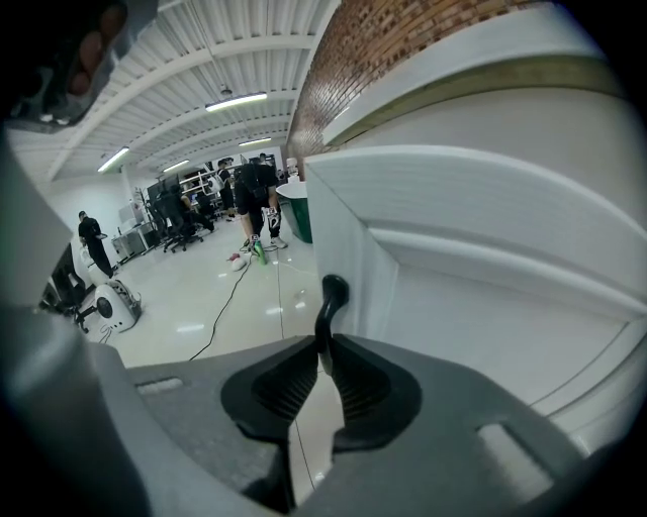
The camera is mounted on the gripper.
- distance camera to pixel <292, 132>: 328.6cm
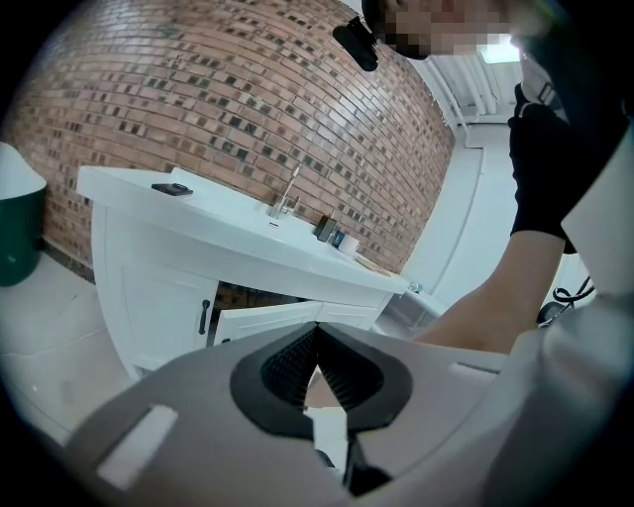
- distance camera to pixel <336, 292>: 43.4cm
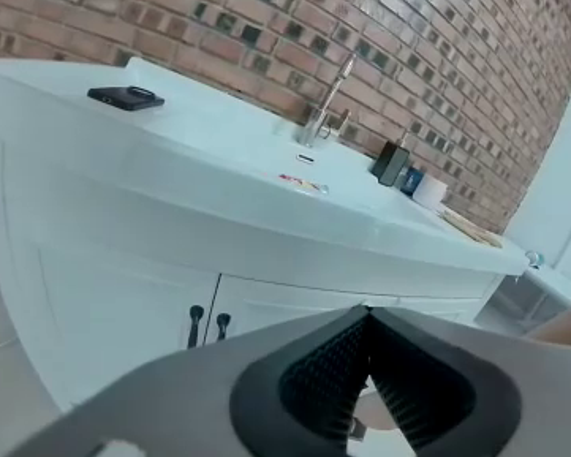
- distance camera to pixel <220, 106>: 55.1cm
